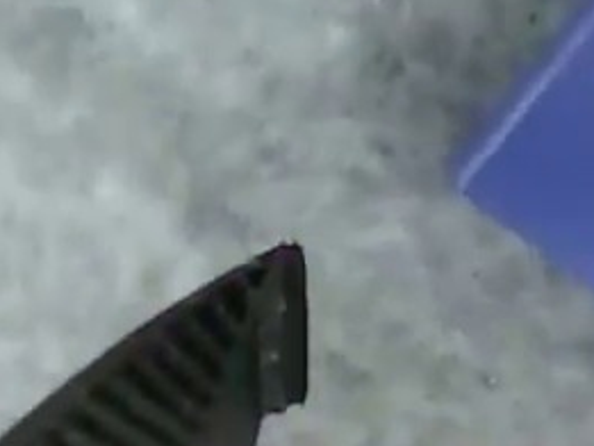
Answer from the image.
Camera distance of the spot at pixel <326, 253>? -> roughly 14.7 centimeters
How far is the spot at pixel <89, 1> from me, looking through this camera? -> roughly 13.5 centimeters
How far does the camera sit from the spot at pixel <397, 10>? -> roughly 13.2 centimeters
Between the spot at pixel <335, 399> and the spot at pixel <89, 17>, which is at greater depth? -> the spot at pixel <335, 399>
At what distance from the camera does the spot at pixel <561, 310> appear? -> roughly 14.8 centimeters
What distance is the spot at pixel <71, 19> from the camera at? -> roughly 13.6 centimeters
